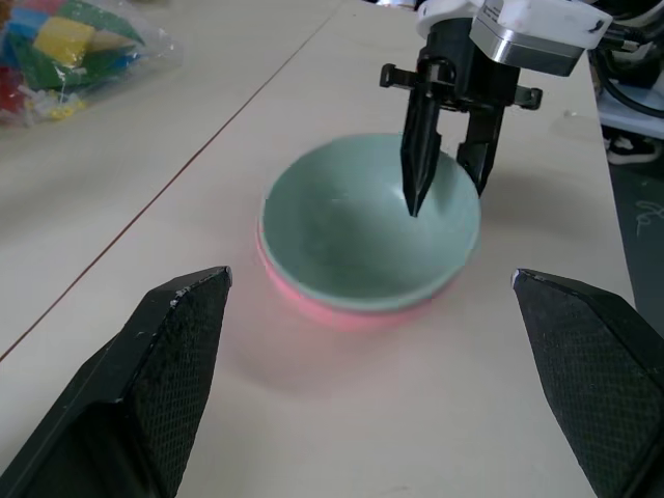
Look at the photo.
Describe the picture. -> A robot gripper with black fingers holds the rim of a pale green bowl with pink beneath it on a light table, with a clear bag of colorful pieces in the corner and the camera's own black gripper fingers in the foreground.
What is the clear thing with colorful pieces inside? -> It is a transparent plastic bag.
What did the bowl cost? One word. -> Unknown
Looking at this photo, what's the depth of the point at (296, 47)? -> 516 mm
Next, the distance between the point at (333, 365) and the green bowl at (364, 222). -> 98 mm
